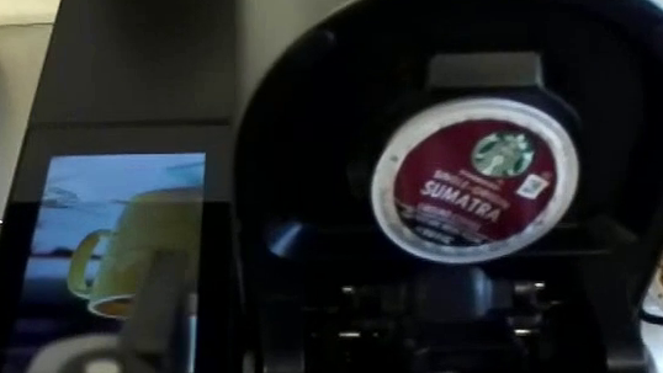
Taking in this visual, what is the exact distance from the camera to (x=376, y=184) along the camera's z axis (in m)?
0.22

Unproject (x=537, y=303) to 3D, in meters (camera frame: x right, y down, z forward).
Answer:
(0.059, 0.034, 0.268)

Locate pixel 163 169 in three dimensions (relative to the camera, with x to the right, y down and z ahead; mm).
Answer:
(-60, -6, 316)

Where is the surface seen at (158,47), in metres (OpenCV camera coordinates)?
(-0.071, -0.057, 0.365)

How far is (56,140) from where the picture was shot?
1.065 ft

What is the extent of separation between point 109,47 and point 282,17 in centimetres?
17.1

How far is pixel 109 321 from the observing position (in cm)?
27.0

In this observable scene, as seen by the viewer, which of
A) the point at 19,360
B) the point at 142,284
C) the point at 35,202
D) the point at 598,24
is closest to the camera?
the point at 142,284

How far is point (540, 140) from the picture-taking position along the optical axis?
0.717 feet

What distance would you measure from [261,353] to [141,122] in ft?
0.39

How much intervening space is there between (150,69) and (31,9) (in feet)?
0.71

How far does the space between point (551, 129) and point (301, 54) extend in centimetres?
6.2

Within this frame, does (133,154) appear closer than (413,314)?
No

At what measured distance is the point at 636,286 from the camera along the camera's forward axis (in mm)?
271

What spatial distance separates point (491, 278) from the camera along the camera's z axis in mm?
266

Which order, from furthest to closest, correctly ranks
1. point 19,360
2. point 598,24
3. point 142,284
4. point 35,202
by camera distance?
1. point 35,202
2. point 19,360
3. point 598,24
4. point 142,284

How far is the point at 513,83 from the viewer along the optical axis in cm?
21.2

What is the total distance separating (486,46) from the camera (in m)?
0.21

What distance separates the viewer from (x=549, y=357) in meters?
0.26

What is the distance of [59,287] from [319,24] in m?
0.13

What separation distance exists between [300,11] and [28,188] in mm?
146

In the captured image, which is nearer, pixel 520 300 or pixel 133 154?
pixel 520 300

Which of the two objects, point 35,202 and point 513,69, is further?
point 35,202
